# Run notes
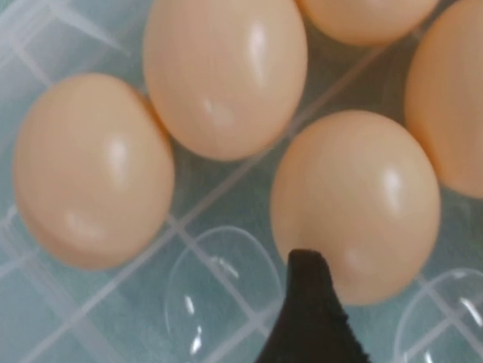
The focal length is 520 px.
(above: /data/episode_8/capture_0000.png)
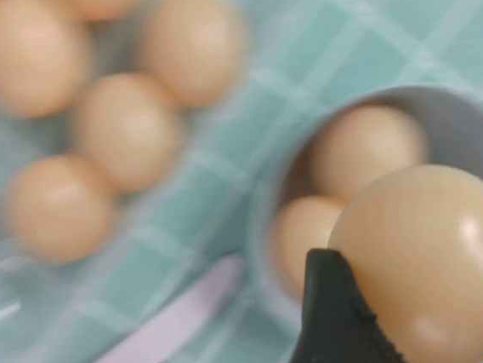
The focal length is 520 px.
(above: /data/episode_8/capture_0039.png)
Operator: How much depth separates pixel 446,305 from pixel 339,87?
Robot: approximately 18.8 cm
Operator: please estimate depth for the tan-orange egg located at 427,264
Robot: approximately 10.7 cm
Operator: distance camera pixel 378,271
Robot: approximately 11.1 cm
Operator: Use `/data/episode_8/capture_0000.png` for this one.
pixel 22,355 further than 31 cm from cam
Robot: no
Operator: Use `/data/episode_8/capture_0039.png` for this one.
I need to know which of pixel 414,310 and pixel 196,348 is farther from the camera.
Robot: pixel 196,348
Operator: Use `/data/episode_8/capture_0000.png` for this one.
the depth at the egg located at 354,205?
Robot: approximately 12.8 cm
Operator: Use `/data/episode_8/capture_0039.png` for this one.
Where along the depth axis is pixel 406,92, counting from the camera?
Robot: approximately 23.3 cm
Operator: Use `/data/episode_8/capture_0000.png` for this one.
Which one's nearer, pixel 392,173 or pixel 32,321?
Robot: pixel 392,173
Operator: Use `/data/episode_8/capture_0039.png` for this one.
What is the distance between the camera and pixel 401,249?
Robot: approximately 11.0 cm
